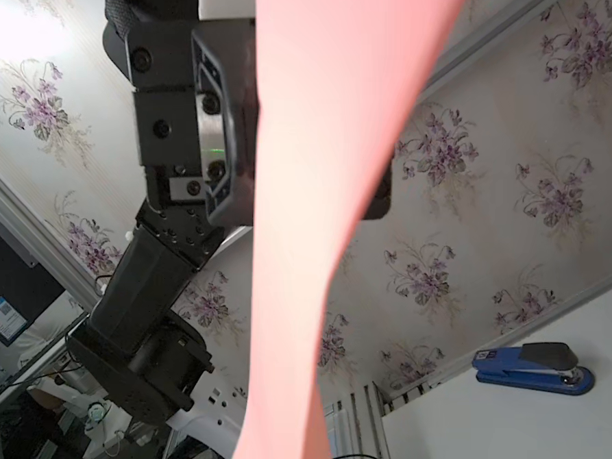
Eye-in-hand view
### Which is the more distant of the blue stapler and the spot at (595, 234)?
The spot at (595, 234)

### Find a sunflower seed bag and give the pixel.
Not in this picture

